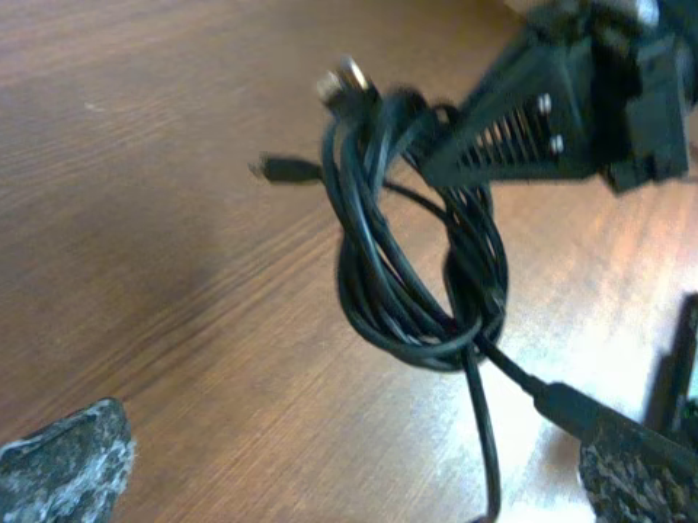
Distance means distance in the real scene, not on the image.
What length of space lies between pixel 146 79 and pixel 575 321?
46.5 centimetres

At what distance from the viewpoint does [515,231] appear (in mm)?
490

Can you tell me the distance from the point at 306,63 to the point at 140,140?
219 millimetres

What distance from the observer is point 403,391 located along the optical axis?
13.84 inches

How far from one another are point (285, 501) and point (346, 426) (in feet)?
0.20

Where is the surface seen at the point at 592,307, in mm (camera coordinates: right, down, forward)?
(246, 46, 466)

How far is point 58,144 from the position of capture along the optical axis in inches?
14.70

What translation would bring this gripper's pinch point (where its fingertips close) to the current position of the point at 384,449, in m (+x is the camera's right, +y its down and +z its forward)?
(0.023, 0.096, 0.228)

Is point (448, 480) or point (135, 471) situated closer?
point (135, 471)

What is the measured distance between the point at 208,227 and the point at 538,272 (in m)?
0.32

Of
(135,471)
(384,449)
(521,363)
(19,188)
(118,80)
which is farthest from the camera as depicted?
(118,80)

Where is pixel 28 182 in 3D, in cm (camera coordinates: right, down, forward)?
(-23.3, -5.8, 34.9)

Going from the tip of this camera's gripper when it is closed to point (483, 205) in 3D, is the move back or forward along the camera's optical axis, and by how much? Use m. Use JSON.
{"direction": "forward", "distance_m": 0.139}

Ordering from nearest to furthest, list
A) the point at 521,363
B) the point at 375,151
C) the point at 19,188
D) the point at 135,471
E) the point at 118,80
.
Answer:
1. the point at 375,151
2. the point at 135,471
3. the point at 19,188
4. the point at 521,363
5. the point at 118,80

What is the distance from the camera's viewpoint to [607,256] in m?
0.52

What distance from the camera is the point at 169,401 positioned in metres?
0.30

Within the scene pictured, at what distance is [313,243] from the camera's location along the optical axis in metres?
0.40

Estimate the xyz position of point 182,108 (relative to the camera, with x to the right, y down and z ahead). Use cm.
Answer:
(-15.2, -14.0, 43.6)

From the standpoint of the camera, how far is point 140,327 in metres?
0.32

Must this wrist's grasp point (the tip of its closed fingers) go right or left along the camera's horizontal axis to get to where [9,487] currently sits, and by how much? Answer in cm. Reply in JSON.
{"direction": "left", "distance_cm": 4.7}

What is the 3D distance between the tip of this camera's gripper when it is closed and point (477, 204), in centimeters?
16.4

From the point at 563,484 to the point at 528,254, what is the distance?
0.22 m

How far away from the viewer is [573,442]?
0.37 meters

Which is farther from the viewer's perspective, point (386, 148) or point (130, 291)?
point (130, 291)

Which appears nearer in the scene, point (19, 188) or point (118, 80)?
point (19, 188)

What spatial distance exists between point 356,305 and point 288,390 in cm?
15.7

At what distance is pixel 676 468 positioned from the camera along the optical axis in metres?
0.07
